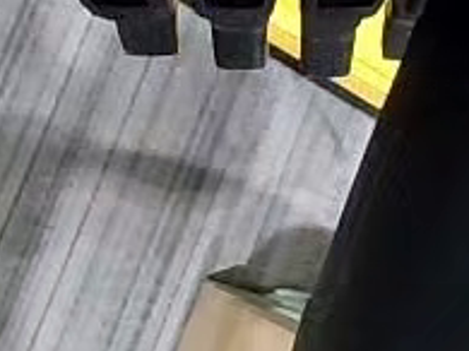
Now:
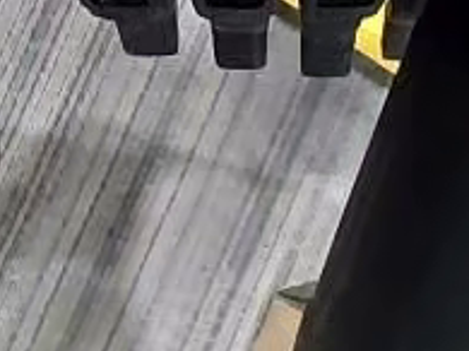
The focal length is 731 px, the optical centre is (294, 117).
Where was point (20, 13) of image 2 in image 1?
out of view
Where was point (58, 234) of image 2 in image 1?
out of view
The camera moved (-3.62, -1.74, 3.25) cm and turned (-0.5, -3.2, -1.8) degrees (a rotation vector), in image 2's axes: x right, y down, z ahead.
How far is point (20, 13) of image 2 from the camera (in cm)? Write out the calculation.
In image 1: out of view, so can't triangulate
Depth by eye ~ 54.5 cm
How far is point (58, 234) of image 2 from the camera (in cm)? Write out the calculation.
In image 1: out of view, so can't triangulate
Depth by eye ~ 58.5 cm
